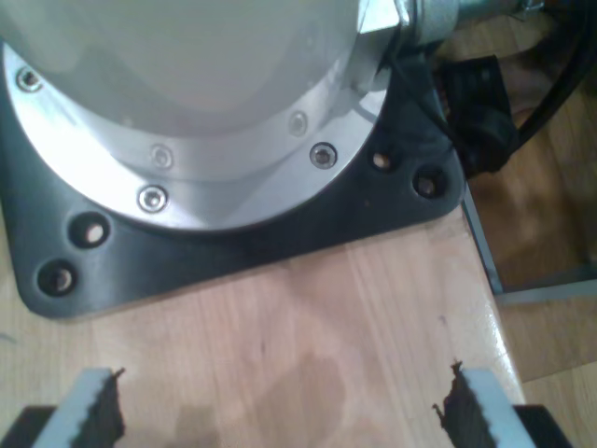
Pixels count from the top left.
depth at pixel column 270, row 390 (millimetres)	182
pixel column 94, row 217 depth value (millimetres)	176
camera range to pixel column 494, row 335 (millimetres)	189
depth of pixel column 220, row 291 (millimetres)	186
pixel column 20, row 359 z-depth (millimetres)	180
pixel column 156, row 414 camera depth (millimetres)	180
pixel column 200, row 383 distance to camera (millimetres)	182
